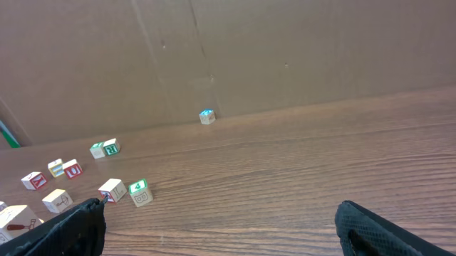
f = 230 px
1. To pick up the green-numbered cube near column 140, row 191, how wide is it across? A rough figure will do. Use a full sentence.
The width across the green-numbered cube near column 140, row 191 works out to 3 centimetres.
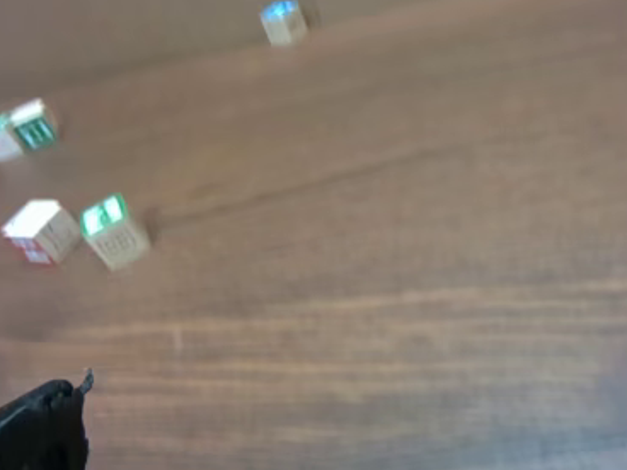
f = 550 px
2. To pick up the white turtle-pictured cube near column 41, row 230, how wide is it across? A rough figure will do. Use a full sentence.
The width across the white turtle-pictured cube near column 41, row 230 works out to 5 centimetres.
